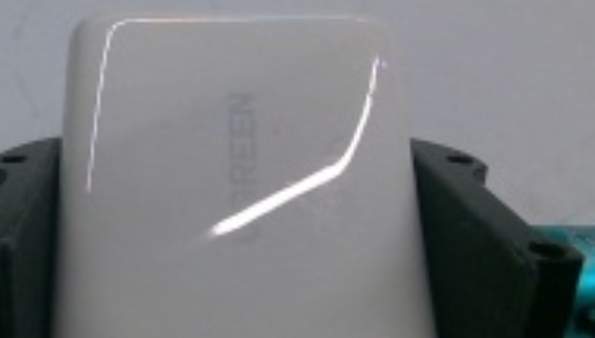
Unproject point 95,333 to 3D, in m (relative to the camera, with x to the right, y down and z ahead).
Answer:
(-0.024, 0.020, 0.078)

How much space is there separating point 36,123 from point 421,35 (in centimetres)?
9.3

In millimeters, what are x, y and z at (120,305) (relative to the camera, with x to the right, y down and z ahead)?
(-21, 16, 78)

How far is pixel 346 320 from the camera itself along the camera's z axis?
0.266 feet

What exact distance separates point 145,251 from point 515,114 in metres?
0.11

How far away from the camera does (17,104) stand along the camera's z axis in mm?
147

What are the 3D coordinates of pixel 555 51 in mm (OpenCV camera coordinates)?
(59, -27, 174)

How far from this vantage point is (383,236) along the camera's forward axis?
86mm

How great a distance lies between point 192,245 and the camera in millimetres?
81

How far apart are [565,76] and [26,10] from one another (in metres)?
0.13

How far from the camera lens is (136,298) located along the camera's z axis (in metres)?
0.08

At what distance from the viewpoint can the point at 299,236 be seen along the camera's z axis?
0.272 ft

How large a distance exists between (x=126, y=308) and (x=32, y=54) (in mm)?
97

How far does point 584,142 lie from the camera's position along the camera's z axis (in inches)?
6.43

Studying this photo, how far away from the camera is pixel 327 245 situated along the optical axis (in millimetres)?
83

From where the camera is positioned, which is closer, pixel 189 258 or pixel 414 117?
pixel 189 258

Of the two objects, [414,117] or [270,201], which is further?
[414,117]

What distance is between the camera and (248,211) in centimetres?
8.2

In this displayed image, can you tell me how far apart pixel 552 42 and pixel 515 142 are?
31mm
